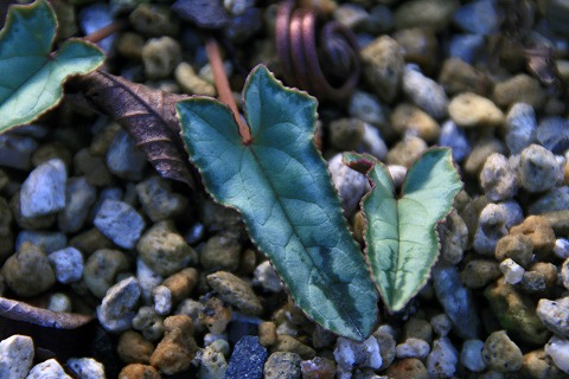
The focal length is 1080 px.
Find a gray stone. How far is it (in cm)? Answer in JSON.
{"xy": [44, 190], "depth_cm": 16.6}
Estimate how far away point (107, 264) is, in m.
0.163
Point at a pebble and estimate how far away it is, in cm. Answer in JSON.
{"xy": [455, 301], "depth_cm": 15.8}
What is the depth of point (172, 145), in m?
0.164
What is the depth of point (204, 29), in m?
0.180
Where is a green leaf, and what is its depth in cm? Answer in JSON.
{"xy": [285, 199], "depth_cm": 15.6}
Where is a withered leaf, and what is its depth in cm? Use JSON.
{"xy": [141, 120], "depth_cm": 16.5}
